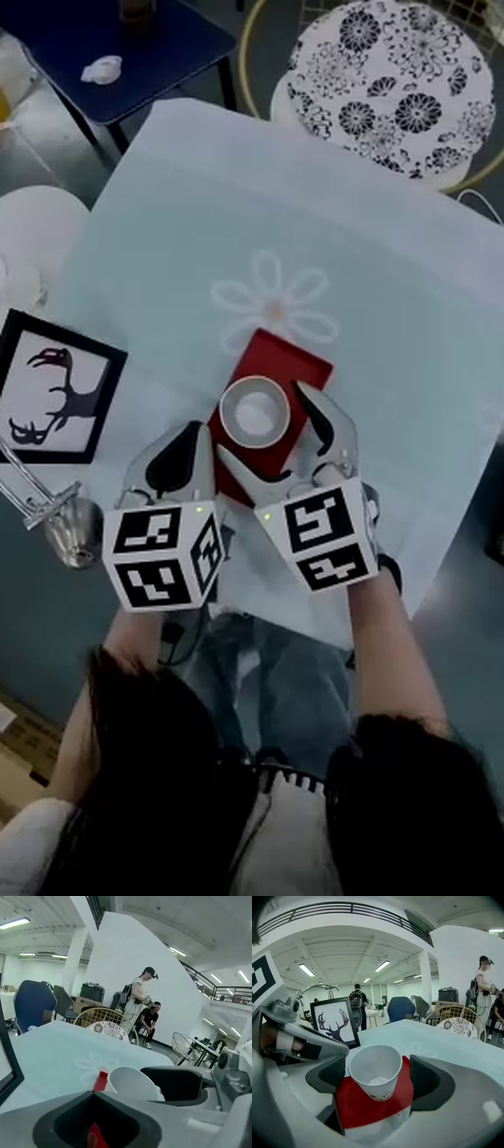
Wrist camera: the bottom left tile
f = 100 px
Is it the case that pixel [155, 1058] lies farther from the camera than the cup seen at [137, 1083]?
yep

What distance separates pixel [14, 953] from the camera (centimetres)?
Approximately 272.5cm.

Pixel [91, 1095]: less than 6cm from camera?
nope

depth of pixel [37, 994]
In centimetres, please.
Pixel [37, 994] sits about 73.9cm away.

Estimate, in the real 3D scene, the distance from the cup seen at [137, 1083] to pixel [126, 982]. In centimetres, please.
It comes to 311.0cm.

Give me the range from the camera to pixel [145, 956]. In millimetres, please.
Roughly 2962mm.

